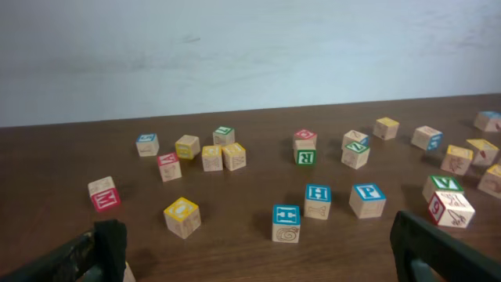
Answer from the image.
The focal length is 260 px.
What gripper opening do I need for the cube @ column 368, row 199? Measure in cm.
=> 4.3 centimetres
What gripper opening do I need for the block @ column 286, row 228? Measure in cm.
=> 3.0 centimetres
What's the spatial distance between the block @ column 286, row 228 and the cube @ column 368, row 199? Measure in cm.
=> 11.1 centimetres
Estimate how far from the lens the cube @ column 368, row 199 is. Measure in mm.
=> 309 millimetres
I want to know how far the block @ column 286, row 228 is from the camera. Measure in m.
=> 0.279 metres
